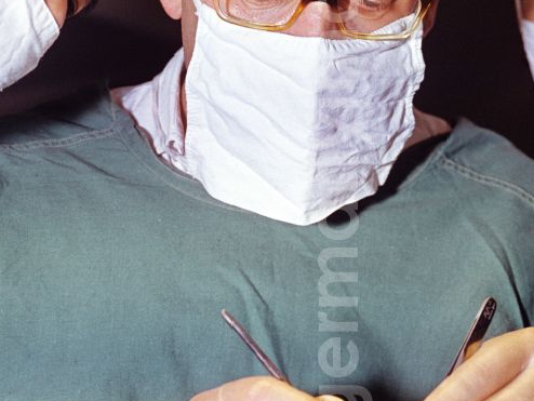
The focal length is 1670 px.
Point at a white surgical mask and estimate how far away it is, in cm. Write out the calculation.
Position in the image: (295, 116)
Endpoints: (186, 109), (413, 122)
Size in the image = sqrt((413 - 186)^2 + (122 - 109)^2) = 227 px
Physical size: about 13.8 cm
Distance from the camera = focal length * physical size / size in the image = 1670 * 13.8 / 227 = 101.5 cm
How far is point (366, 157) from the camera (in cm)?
102.9
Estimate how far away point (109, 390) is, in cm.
97.5
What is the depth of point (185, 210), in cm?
102.3
